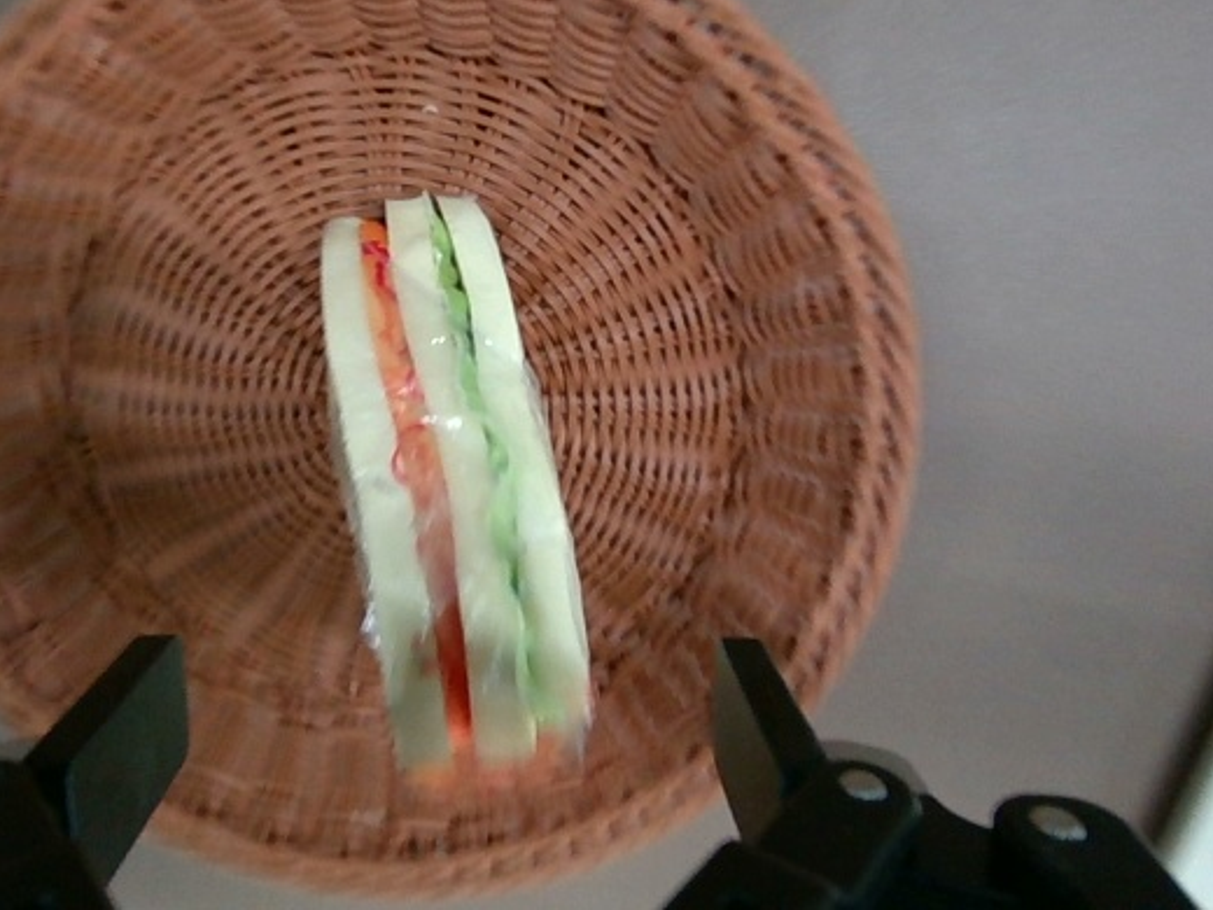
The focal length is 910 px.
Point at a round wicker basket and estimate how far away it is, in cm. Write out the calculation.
Pixel: (752, 211)
Endpoints: (17, 726), (761, 33)
Size in pixels = √((761 - 17)² + (726 - 33)²) = 1017 px
Actual size ≈ 28.9 cm
Distance from the camera = focal length · actual size / size in pixels = 910 · 28.9 / 1017 = 25.9 cm
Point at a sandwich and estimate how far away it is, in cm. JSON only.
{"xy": [451, 481], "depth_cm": 21.4}
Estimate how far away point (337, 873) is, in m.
0.274
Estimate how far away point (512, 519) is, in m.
0.214
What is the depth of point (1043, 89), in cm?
28.2
